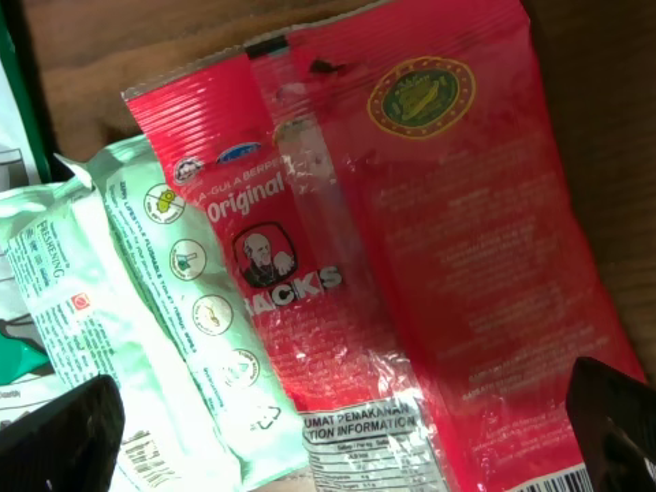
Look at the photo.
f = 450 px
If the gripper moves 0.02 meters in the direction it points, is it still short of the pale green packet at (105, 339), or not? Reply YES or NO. YES
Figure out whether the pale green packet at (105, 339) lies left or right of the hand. left
